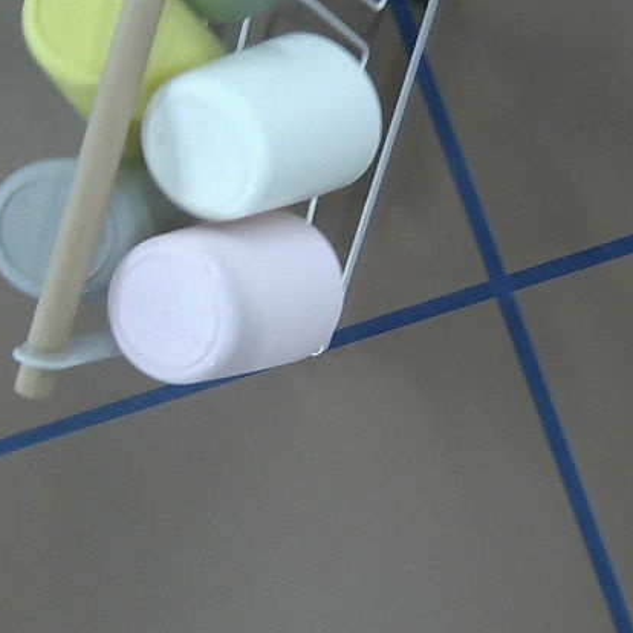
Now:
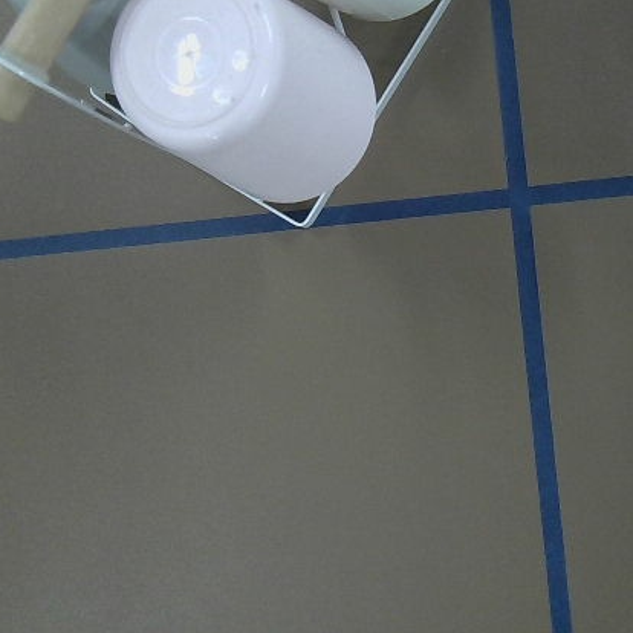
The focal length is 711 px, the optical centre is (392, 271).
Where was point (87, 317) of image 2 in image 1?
[163, 464]
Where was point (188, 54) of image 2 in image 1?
[168, 312]
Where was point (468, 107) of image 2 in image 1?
[437, 217]
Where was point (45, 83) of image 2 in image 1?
[65, 361]
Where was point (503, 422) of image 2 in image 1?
[533, 488]
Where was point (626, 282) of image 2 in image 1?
[613, 341]
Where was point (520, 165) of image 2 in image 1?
[494, 258]
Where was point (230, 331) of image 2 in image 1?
[280, 453]
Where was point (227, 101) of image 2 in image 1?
[203, 343]
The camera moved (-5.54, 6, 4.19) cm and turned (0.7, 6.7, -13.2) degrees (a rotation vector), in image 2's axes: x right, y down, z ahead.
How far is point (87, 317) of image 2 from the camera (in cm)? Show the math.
In image 1: (163, 464)
Lens distortion: small
With the camera's turn undone = (163, 464) rotated by (-0.7, -6.7, 13.2) degrees = (25, 413)
Parallax in y = 413 - 317 = 96 px
Pixels from centre = 413 - 271 = 142 px
Depth = (focal length * move down - pixels from centre * move ahead) / parallax = (711 * 6 - 142 * 4.19) / 96 = (4266 - 594.98) / 96 = 3671.02 / 96 = 38.2 cm
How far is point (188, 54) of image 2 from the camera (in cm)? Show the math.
In image 1: (168, 312)
Lens distortion: small
With the camera's turn undone = (168, 312) rotated by (-0.7, -6.7, 13.2) degrees = (69, 258)
Parallax in y = 258 - 54 = 204 px
Pixels from centre = 258 - 271 = -13 px
Depth = (focal length * move down - pixels from centre * move ahead) / parallax = (711 * 6 - (-13) * 4.19) / 204 = (4266 - (-54.47)) / 204 = 4320.47 / 204 = 21.2 cm
